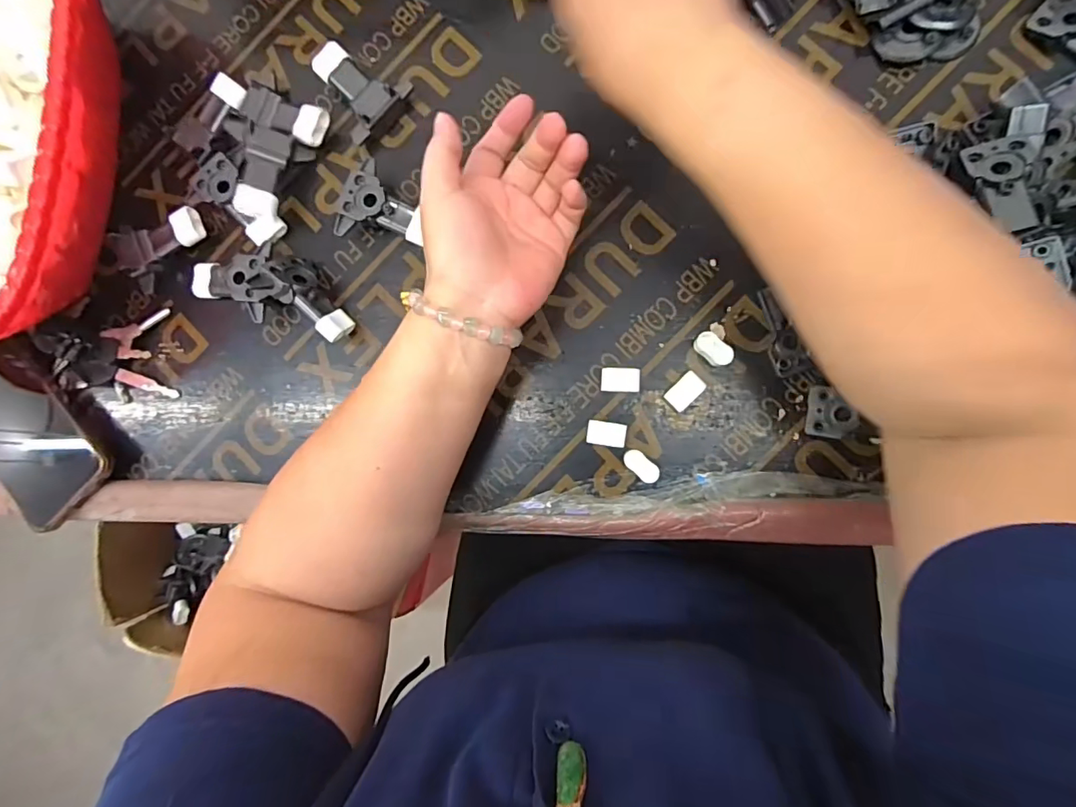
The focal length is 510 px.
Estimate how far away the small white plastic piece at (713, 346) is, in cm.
34.5
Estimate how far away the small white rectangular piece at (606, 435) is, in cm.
35.4
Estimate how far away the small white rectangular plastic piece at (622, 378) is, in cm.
35.4
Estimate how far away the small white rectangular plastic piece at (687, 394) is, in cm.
34.8
